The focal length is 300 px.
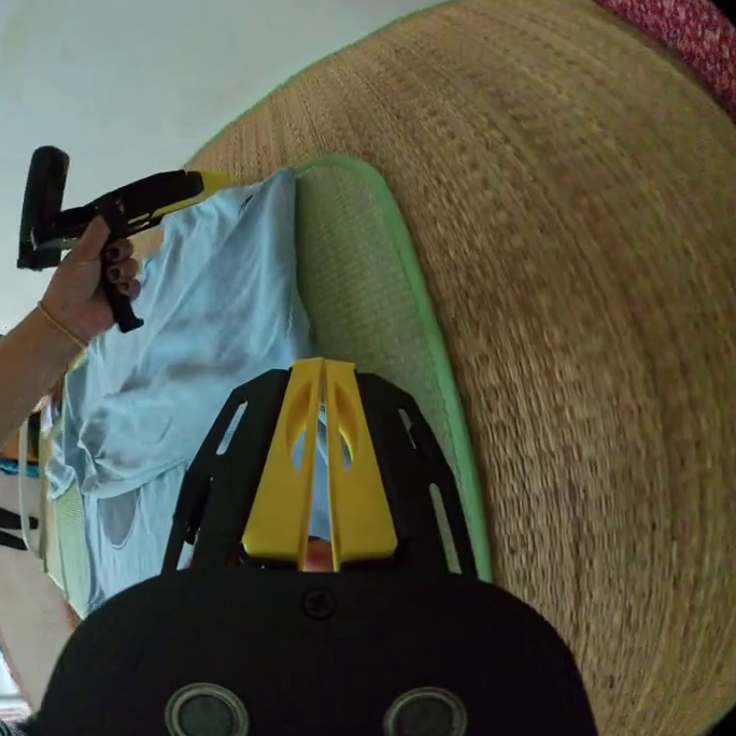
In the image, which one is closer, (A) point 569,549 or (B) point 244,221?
(A) point 569,549

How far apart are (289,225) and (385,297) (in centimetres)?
11.4

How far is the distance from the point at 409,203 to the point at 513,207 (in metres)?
0.07

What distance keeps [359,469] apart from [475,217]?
0.561ft

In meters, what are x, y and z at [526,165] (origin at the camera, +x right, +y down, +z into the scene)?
(0.110, -0.133, 0.163)

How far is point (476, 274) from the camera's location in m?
0.17

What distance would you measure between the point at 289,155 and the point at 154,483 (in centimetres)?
38.9

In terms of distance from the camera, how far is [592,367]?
13.4cm

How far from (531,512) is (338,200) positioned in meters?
0.25

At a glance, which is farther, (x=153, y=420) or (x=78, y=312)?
(x=153, y=420)

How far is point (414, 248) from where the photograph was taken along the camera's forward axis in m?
0.19

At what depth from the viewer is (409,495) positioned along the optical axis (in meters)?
0.07

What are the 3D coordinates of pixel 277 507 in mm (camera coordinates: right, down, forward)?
(-21, 33, 64)

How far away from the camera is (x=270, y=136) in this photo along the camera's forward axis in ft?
0.98

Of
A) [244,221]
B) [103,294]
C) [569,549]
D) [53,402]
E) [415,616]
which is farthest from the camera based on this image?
[53,402]

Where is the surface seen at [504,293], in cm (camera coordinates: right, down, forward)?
(7.7, -4.1, 16.1)

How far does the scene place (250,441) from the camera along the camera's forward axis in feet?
0.25

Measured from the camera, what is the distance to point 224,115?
341 millimetres

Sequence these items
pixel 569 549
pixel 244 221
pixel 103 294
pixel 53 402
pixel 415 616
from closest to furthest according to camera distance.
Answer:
pixel 415 616
pixel 569 549
pixel 103 294
pixel 244 221
pixel 53 402

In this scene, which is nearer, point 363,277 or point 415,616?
point 415,616

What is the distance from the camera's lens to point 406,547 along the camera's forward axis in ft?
0.20

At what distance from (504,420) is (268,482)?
0.12m

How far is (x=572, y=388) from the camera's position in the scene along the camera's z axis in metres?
0.14
